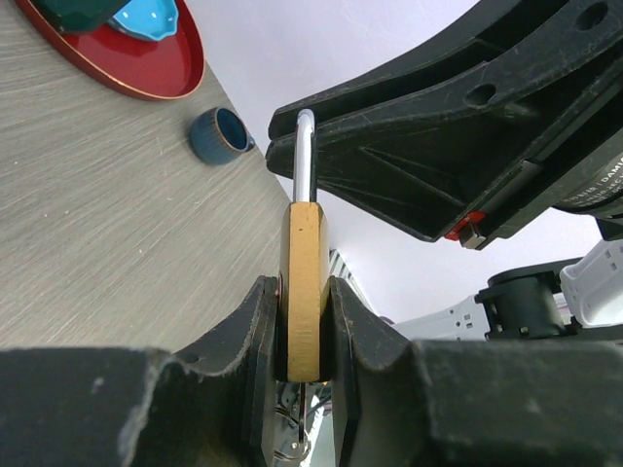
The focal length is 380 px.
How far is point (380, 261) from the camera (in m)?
0.900
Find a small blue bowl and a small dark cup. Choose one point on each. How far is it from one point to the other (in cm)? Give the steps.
Small blue bowl: at (148, 19), depth ≈ 58.5 cm
Small dark cup: at (219, 138), depth ≈ 57.4 cm
Gap in the image plane ≈ 22.0 cm
Depth gap = 58.5 - 57.4 = 1.1 cm
Total distance = √(gap in the image plane² + depth gap²) = √(22.0² + 1.1²) = 22.0 cm
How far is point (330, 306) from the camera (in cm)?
11.6
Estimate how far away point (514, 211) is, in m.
0.150
